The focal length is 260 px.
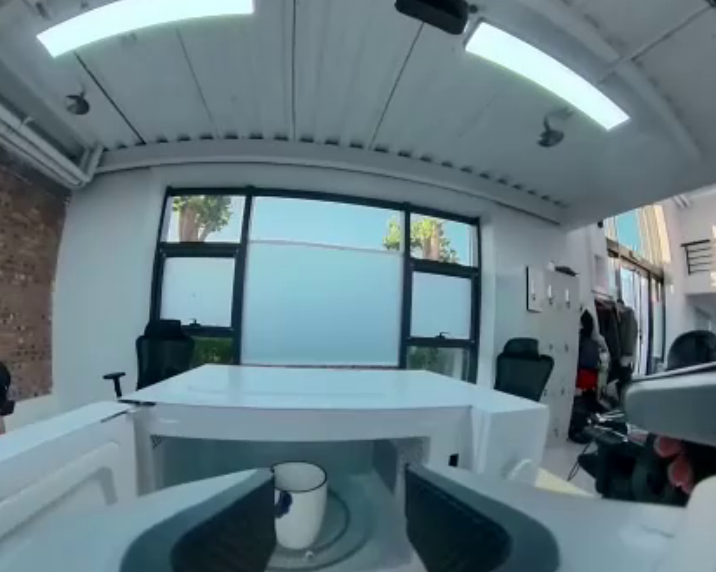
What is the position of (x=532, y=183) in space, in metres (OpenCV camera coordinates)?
(1.915, -1.197, 2.689)

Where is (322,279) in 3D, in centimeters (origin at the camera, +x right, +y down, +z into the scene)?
(-33.7, -7.2, 251.0)

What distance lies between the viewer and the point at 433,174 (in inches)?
102.84

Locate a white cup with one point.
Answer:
(299,505)

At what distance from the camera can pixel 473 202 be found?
2880mm

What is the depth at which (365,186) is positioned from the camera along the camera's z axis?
8.647 feet

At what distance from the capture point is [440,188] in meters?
2.806

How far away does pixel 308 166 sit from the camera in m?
2.469

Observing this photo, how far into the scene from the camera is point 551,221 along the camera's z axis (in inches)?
118.41

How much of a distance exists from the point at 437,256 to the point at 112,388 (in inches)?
139.82

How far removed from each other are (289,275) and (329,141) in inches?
51.31

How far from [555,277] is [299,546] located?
11.098 feet

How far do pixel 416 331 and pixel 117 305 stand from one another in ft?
9.698

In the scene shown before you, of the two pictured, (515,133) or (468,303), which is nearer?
(515,133)

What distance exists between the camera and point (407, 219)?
2.827m

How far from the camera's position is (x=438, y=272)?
9.223 feet
